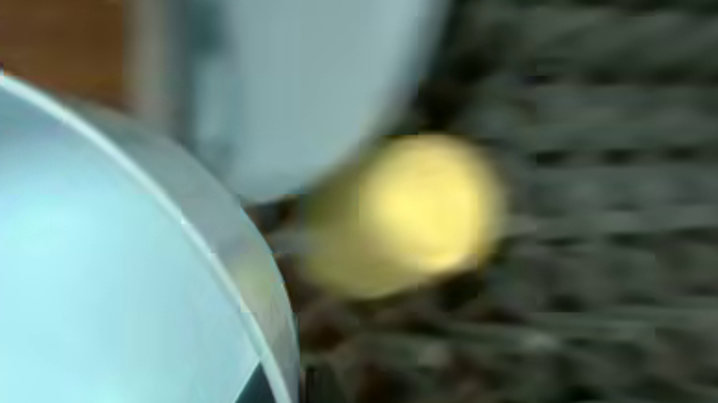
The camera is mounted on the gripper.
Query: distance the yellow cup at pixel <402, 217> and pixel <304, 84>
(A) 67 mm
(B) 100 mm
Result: (A) 67 mm
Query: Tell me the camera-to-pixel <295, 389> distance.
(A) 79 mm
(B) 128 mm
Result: (A) 79 mm
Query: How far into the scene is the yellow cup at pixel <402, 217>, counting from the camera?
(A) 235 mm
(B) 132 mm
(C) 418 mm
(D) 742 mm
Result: (A) 235 mm
